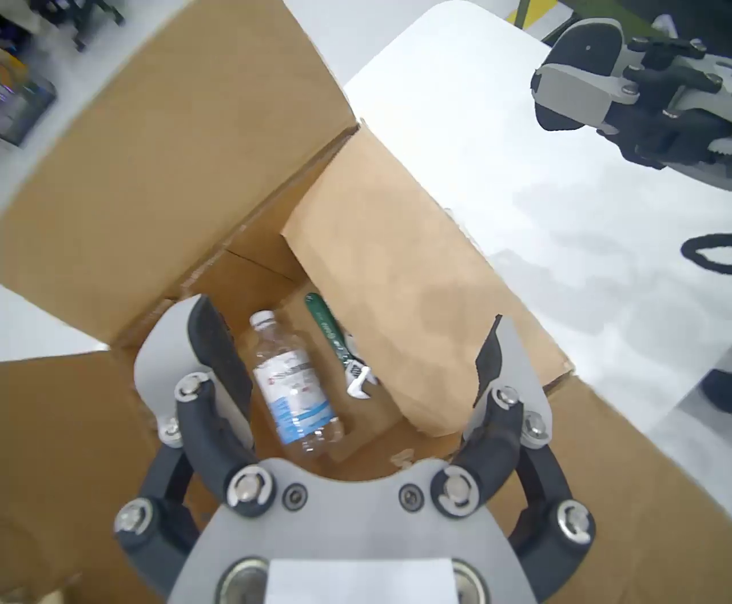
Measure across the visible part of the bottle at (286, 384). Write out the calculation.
True size ≈ 6.4 cm
Edge pixels: (264, 395), (314, 371)
Size in the image = sqrt((314 - 264)^2 + (395 - 371)^2) = 55 px
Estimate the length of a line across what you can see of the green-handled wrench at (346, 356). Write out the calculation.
True size ≈ 15.2 cm
Edge pixels: (315, 293), (367, 397)
Size in the image = sqrt((367 - 315)^2 + (397 - 293)^2) = 116 px
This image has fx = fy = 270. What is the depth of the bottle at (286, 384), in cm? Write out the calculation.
Distance = focal length * true size / size in the image = 270 * 6.4 / 55 = 31.4 cm
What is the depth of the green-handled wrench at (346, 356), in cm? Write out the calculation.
Distance = focal length * true size / size in the image = 270 * 15.2 / 116 = 35.4 cm
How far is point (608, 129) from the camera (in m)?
0.137
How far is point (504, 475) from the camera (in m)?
0.068
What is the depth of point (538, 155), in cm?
33.3
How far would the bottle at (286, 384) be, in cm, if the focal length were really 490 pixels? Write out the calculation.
Distance = focal length * true size / size in the image = 490 * 6.4 / 55 = 57.0 cm
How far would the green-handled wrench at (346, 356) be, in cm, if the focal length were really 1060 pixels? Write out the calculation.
Distance = focal length * true size / size in the image = 1060 * 15.2 / 116 = 138.9 cm
